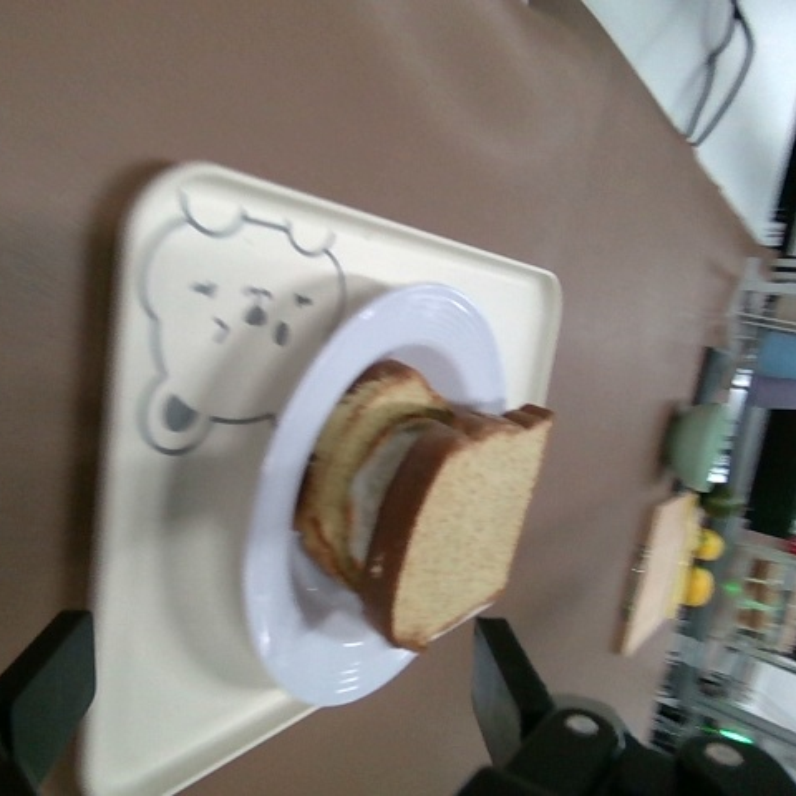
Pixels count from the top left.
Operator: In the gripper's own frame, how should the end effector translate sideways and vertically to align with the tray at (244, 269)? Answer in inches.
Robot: The sideways and vertical offset from the gripper's axis to the tray at (244, 269) is 0.9 in to the left and 4.3 in up.
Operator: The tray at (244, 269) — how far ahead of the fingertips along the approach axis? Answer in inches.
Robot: That'd be 4.5 in.
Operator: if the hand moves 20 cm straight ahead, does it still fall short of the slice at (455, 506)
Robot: Nope
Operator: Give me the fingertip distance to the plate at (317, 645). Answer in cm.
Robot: Something like 16.1 cm.
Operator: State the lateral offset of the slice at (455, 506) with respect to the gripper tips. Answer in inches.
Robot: My estimate is 2.7 in to the right.
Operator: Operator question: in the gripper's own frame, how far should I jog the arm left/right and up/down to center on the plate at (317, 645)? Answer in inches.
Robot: The alignment correction needed for the plate at (317, 645) in the tool frame is 0.2 in to the right and 2.7 in down.
